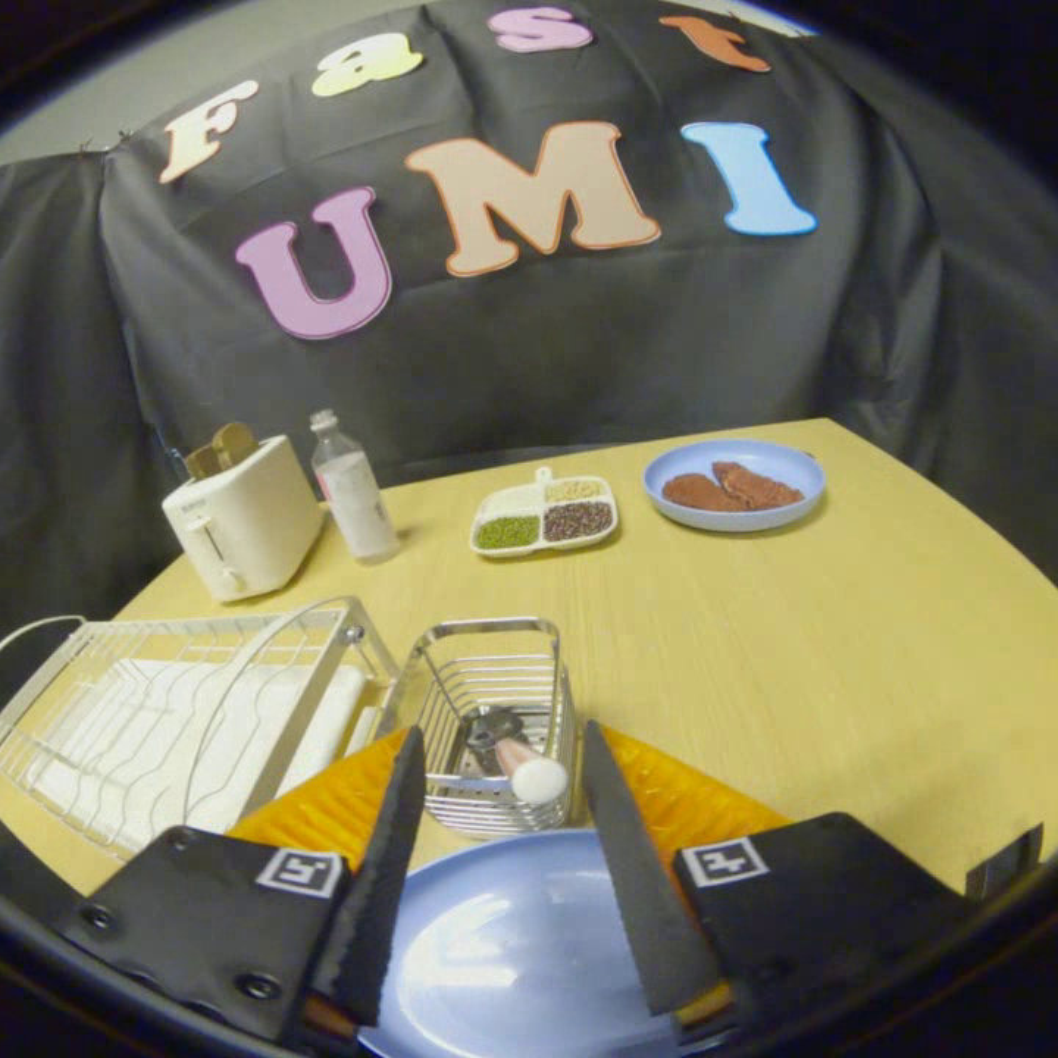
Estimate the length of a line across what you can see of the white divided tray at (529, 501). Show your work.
Real size ≈ 15.5 cm
Edge pixels: (473, 519), (614, 500)
Size in pixels = sqrt((614 - 473)^2 + (519 - 500)^2) = 142 px
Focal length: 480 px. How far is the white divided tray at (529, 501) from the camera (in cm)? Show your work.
Depth = focal length * real size / size in pixels = 480 * 15.5 / 142 = 52.4 cm
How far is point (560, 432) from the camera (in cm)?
77.4
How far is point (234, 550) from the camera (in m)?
0.492
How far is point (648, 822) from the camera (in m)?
0.087
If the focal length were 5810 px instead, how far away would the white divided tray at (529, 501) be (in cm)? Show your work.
Depth = focal length * real size / size in pixels = 5810 * 15.5 / 142 = 634.2 cm
